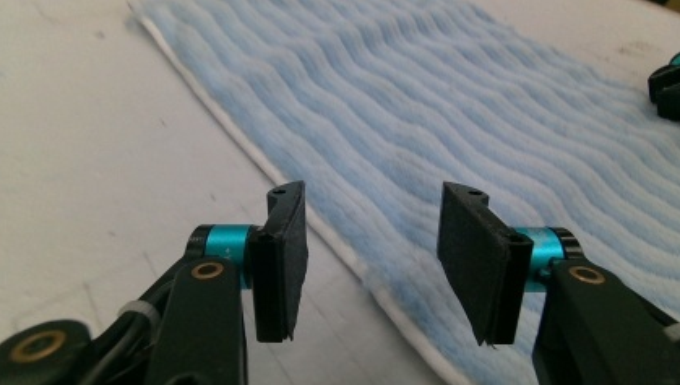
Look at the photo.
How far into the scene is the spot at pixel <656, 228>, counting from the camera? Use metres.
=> 0.169 m
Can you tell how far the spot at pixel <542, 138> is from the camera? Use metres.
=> 0.206 m
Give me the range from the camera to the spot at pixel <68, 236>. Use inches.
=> 5.0 in
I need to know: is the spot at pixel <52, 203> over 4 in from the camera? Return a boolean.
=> true
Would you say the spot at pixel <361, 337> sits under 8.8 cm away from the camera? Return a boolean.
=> false
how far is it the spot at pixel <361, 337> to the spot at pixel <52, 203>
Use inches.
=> 5.0 in
